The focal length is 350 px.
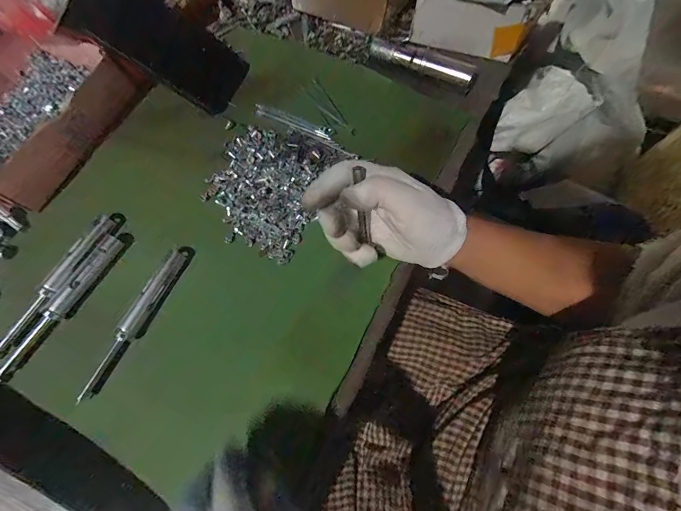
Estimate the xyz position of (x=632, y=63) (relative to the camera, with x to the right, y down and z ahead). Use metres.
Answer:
(0.452, -0.298, 0.535)

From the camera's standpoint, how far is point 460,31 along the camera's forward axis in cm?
38.4

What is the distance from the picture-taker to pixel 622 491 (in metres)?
0.178

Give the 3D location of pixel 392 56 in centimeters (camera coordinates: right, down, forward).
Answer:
(6.0, -22.7, 39.4)

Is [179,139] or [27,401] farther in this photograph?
[179,139]

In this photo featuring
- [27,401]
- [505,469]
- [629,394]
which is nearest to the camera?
[629,394]

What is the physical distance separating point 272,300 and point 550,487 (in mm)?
321

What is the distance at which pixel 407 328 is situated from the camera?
1.369ft

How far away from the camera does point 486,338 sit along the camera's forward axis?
0.418m

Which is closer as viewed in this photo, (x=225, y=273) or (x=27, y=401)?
(x=27, y=401)

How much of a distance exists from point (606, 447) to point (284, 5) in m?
0.525

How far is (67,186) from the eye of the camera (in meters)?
0.354

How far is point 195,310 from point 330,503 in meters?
0.276

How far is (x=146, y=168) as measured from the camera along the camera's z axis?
382mm

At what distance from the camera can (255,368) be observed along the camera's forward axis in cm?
39.9

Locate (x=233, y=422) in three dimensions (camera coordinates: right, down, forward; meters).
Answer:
(-0.110, 0.171, 0.355)

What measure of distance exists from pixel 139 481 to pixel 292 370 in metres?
0.175

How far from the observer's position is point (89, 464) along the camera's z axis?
275 mm

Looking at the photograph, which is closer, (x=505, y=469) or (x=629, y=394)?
(x=629, y=394)

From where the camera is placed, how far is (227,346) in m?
0.399

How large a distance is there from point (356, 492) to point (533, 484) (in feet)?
0.862

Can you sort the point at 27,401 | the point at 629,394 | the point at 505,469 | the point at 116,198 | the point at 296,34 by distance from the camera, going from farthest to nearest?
the point at 296,34, the point at 116,198, the point at 27,401, the point at 505,469, the point at 629,394

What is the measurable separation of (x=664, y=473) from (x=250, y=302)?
0.375 m
